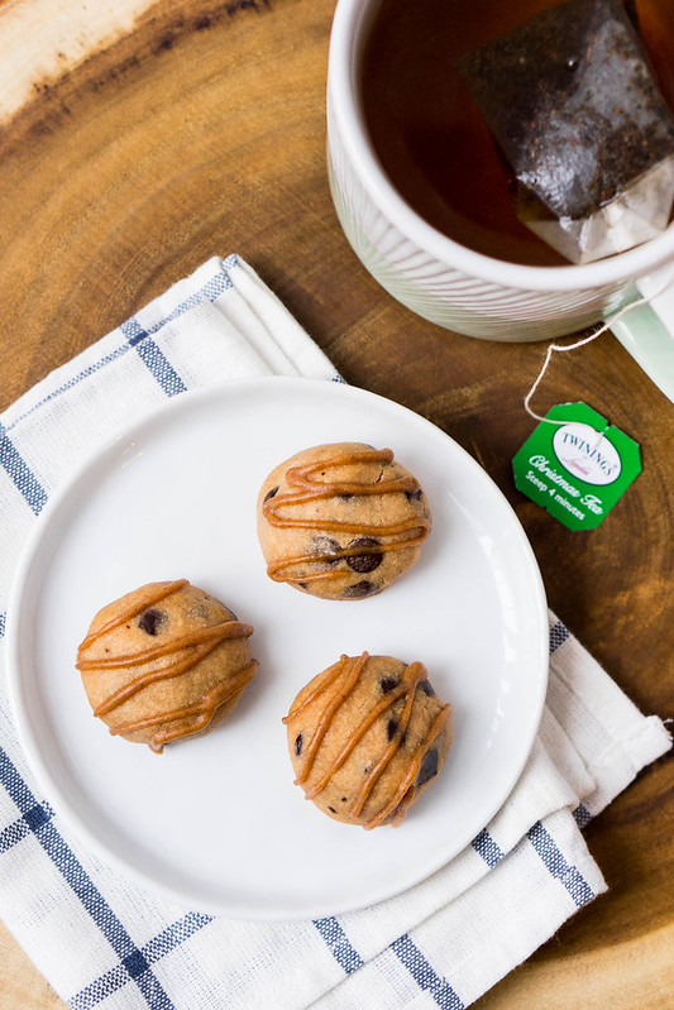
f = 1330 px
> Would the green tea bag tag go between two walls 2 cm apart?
no
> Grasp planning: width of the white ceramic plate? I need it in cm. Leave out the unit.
14
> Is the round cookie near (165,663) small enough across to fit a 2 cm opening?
no
